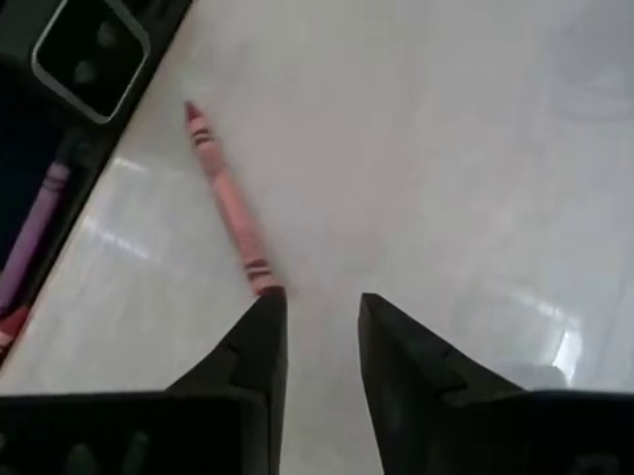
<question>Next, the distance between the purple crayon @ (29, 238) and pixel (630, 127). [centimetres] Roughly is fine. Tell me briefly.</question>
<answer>Measured point to point, the purple crayon @ (29, 238) and pixel (630, 127) are 26 centimetres apart.</answer>
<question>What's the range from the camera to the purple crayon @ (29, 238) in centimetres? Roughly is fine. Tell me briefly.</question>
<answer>The purple crayon @ (29, 238) is at a depth of 18 centimetres.</answer>
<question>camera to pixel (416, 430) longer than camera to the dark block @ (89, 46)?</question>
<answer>No</answer>
